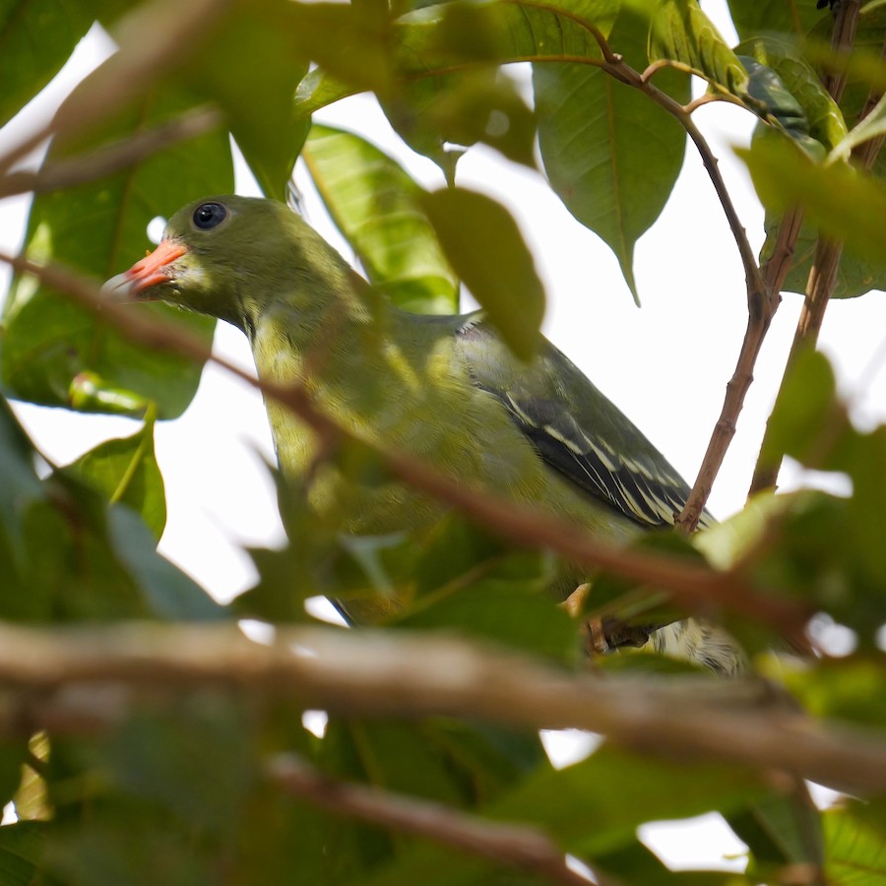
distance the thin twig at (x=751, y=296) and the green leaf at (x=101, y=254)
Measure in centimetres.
That's roughly 26 cm.
